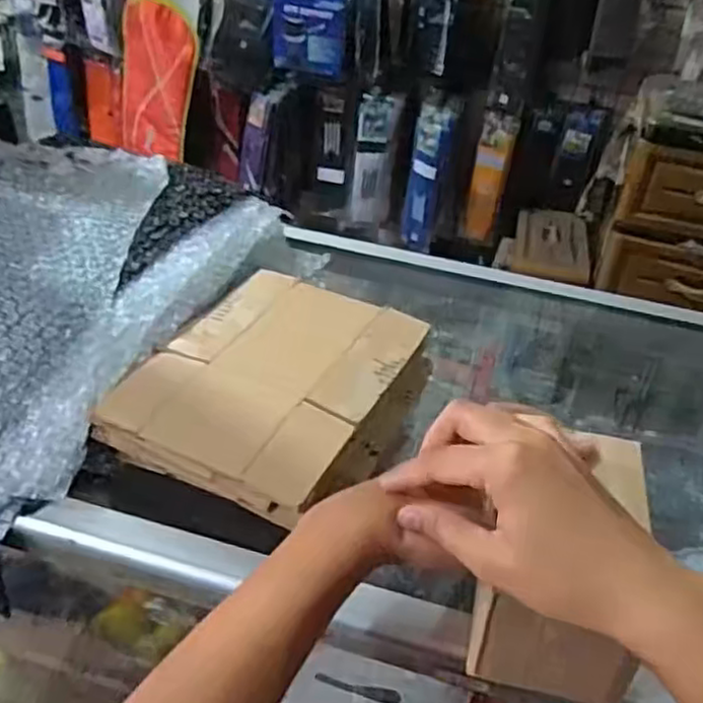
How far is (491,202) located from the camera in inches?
78.21

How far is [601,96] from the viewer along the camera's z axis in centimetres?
183.0

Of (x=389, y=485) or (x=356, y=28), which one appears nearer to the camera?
(x=389, y=485)

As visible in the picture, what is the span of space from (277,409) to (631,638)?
27.1 cm

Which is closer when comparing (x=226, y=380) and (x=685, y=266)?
(x=226, y=380)

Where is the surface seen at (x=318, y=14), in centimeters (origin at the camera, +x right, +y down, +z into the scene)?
(-8.0, -82.9, 177.3)

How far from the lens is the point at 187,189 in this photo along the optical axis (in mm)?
652

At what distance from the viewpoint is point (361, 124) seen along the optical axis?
76.80 inches

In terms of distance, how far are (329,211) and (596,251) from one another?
2.759 ft

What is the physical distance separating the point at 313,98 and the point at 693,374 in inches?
55.07

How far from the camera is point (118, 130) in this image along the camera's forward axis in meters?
2.144

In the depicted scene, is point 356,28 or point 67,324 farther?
point 356,28

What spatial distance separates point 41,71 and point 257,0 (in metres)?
0.793

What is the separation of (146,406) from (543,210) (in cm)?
173.3

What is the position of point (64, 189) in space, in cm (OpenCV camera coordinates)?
(-25.4, -14.4, 64.8)

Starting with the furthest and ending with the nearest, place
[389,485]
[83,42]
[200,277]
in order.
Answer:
1. [83,42]
2. [200,277]
3. [389,485]

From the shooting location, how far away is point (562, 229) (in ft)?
6.304

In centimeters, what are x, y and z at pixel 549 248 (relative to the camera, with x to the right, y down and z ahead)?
(50.9, -26.5, 181.0)

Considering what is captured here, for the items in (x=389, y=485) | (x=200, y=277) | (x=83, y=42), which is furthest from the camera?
(x=83, y=42)

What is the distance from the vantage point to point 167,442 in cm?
46.0

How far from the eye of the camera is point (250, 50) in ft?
6.161

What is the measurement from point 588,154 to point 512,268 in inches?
16.79

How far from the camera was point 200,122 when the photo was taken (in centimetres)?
203.5
